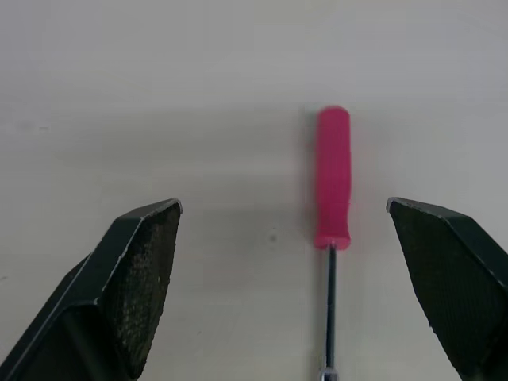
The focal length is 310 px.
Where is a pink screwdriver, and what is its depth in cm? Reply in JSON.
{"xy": [334, 134], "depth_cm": 18.6}
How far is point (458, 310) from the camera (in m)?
0.07
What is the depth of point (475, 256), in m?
0.06
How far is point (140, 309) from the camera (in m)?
0.07
